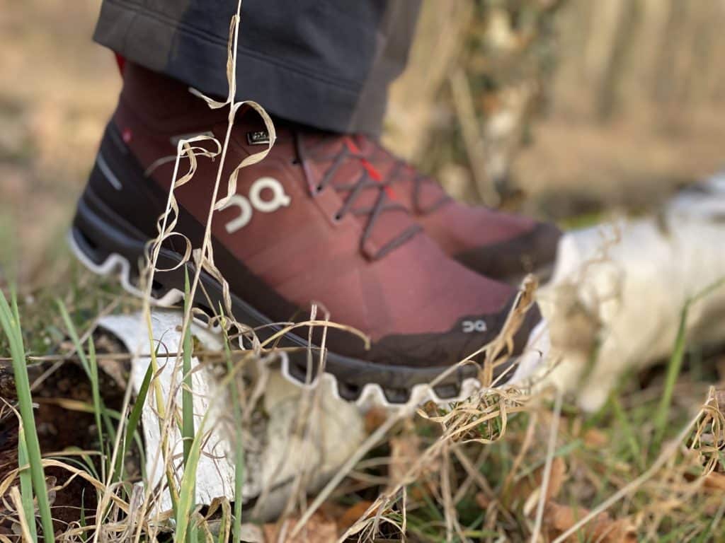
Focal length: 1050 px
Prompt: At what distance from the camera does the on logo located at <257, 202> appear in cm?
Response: approx. 60.1cm

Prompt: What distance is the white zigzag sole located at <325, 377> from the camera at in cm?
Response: approx. 60.7cm

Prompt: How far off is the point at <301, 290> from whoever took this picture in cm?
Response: approx. 61.1cm

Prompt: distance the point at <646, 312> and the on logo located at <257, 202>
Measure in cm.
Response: approx. 41.3cm

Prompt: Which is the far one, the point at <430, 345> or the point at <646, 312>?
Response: the point at <646, 312>

